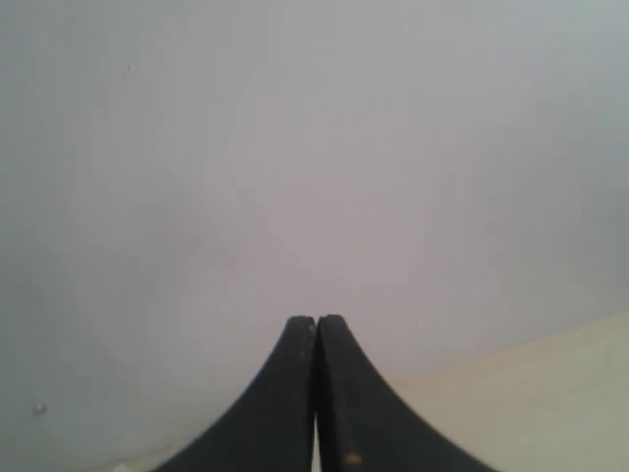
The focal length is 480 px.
- Which lies at the greater depth: the surface at (356, 369) or the surface at (257, 57)?
- the surface at (257, 57)
- Compare the depth of the surface at (306, 16) and the surface at (479, 280). Which is farther?
- the surface at (479, 280)
- Give the depth of the surface at (539, 92) relative to the camera. I need it in mm. No need to be exact.
- 568 mm
- Estimate depth: the surface at (514, 26). I need it in mm. No need to be exact.
- 539 mm
